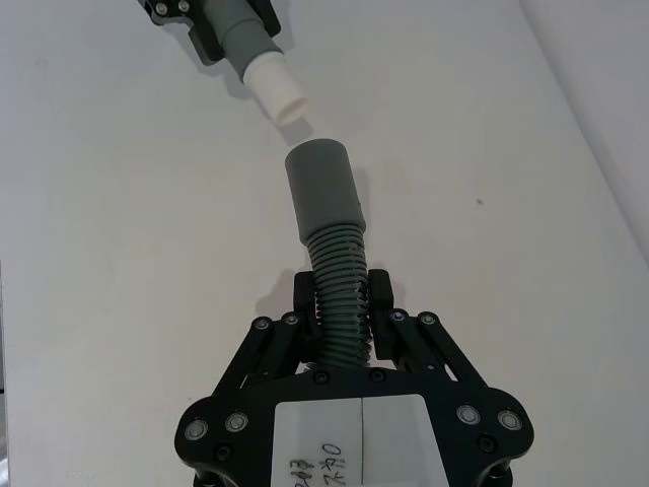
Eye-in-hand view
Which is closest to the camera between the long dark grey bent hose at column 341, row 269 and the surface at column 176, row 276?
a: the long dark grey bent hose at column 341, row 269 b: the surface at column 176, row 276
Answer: a
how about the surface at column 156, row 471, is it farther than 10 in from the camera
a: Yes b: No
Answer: b
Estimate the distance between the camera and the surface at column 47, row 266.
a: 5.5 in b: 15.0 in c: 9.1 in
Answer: c
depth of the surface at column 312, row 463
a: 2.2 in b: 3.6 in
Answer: b
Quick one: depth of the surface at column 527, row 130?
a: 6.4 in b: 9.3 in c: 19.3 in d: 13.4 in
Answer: d
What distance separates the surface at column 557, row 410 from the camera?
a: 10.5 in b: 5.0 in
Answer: a
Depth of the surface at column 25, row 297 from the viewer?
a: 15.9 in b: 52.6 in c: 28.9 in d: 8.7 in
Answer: d
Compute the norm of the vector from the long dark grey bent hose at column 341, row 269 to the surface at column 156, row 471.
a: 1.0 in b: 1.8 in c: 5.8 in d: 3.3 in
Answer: c
